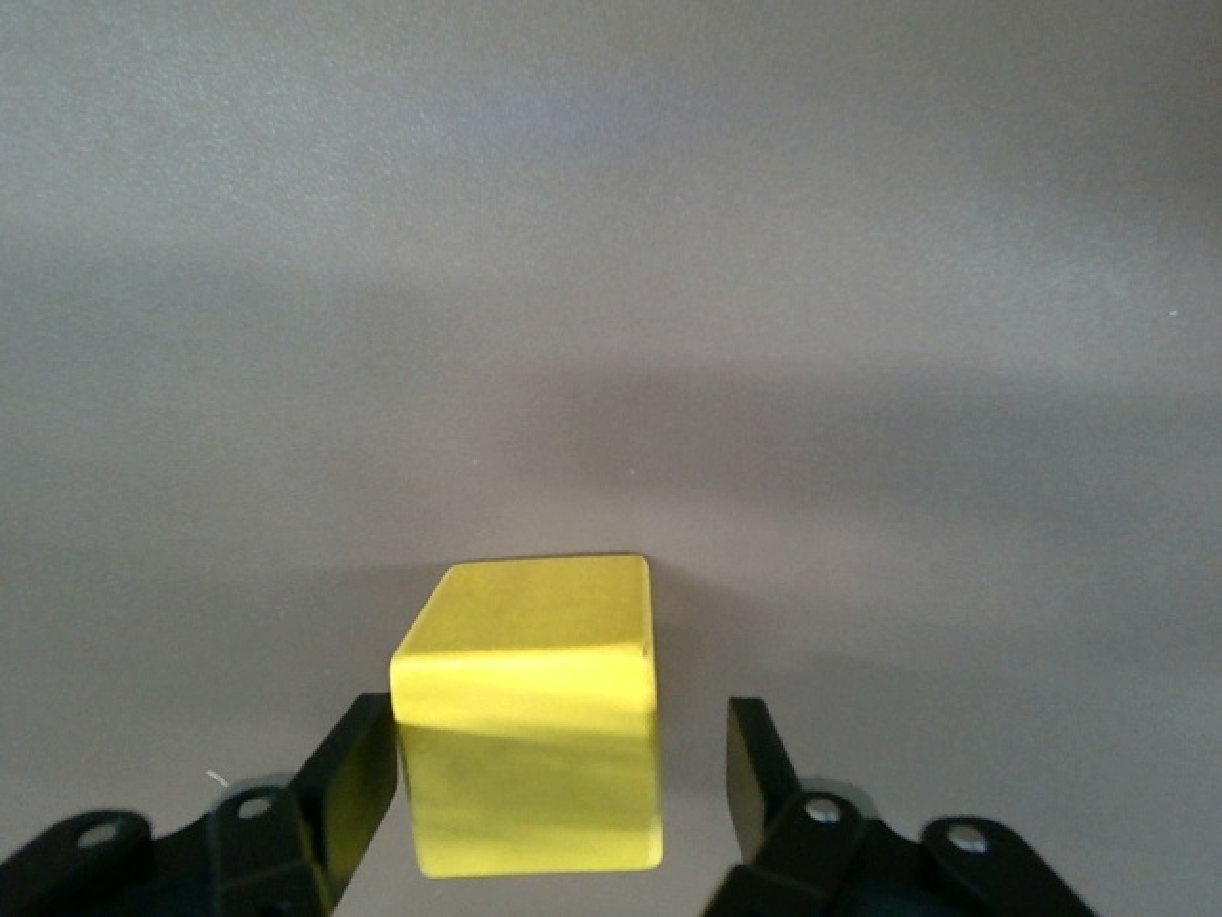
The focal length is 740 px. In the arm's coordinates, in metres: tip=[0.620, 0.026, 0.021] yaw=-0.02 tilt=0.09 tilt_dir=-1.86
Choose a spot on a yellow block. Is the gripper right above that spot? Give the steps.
Yellow block: at (535, 738)
Where the gripper would land: (567, 730)
Offset right in the image: about -0.004 m
Offset up in the image: about 0.014 m
Image right, in the arm's axes = (cos(yaw), sin(yaw)) = (cos(-0.02), sin(-0.02)) = (1.000, -0.020)
Image up, in the arm's axes = (-sin(yaw), cos(yaw)) = (0.020, 1.000)
Move = offset right * image right + offset up * image up = -0.004 * (1.000, -0.020) + 0.014 * (0.020, 1.000) = (-0.004, 0.014) m
Target = tip + move = (0.620, 0.026) + (-0.004, 0.014) = (0.616, 0.040) m
Length of the move = sqrt((-0.004)^2 + 0.014^2) = 0.015 m
Lined up (within 0.02 m)? 0.015 < 0.02, so yes
